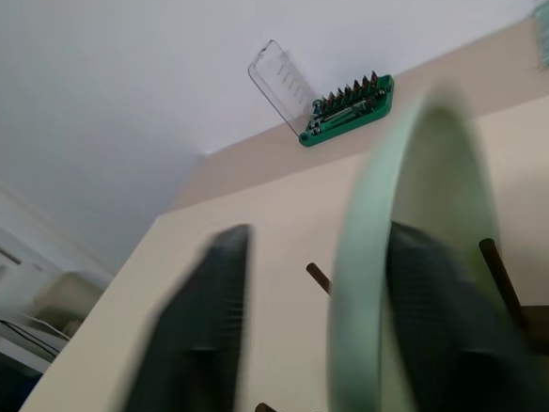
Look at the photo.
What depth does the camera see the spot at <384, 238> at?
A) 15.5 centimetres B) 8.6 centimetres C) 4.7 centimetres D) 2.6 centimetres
B) 8.6 centimetres
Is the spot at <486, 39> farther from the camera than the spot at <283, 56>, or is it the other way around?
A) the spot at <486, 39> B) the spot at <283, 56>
B) the spot at <283, 56>
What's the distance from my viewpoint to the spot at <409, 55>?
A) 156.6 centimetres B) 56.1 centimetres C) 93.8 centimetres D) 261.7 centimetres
B) 56.1 centimetres
